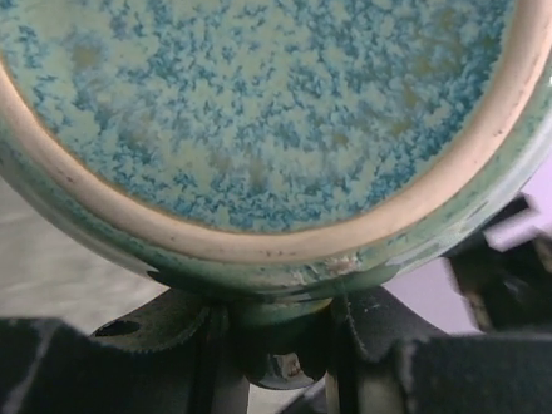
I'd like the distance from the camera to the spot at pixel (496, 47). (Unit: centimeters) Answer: 6.9 cm
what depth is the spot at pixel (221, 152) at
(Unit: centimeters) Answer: 7.5 cm
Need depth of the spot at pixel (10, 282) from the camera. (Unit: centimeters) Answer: 29.6 cm
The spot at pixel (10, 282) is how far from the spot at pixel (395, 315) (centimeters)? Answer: 27.8 cm
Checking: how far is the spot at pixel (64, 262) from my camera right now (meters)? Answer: 0.328 m
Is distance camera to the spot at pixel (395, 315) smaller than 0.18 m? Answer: Yes
